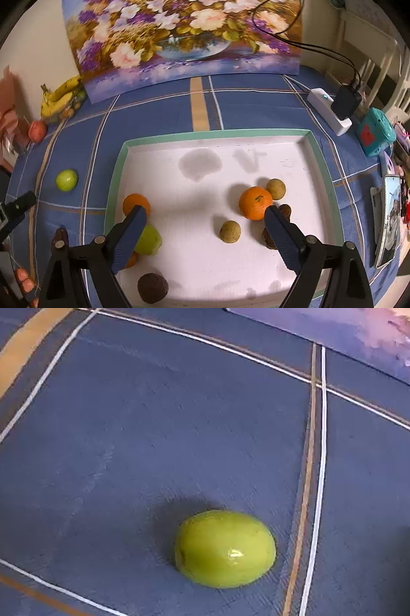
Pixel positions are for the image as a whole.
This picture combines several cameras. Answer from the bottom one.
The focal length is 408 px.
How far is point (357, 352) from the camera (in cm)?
34.8
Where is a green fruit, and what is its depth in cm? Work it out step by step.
Location: (224, 549)
Edge pixels: (173, 549), (277, 549)
Apparent size = 277 - 173 = 104 px
Physical size ~ 5.2 cm
Depth = focal length * physical size / apparent size = 408 * 5.2 / 104 = 20.4 cm
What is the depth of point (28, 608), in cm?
18.3
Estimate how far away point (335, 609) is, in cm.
22.0
